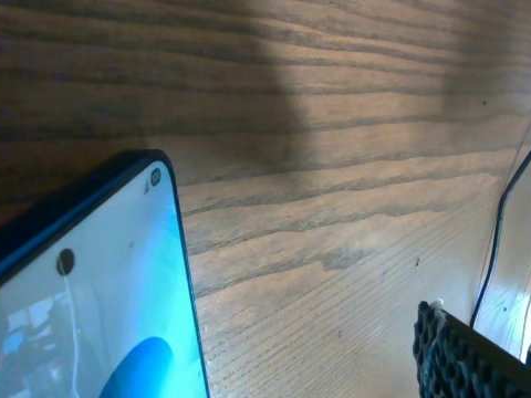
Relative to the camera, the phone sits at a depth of 7 centimetres.
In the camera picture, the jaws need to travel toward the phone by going up.
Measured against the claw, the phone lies left.
